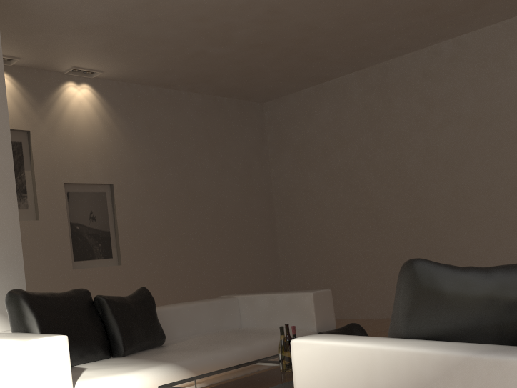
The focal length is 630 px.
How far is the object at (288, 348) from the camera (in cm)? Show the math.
Endpoints: (288, 324), (290, 367)
Physical span: about 25.8 cm
Span in pixels = sqrt((290 - 288)^2 + (367 - 324)^2) = 43 px
Distance = focal length * physical span / span in pixels = 630 * 25.8 / 43 = 378.0 cm
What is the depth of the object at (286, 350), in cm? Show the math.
Endpoints: (285, 324), (285, 371)
Physical span: about 26.8 cm
Span in pixels = 371 - 324 = 47 px
Distance = focal length * physical span / span in pixels = 630 * 26.8 / 47 = 359.2 cm
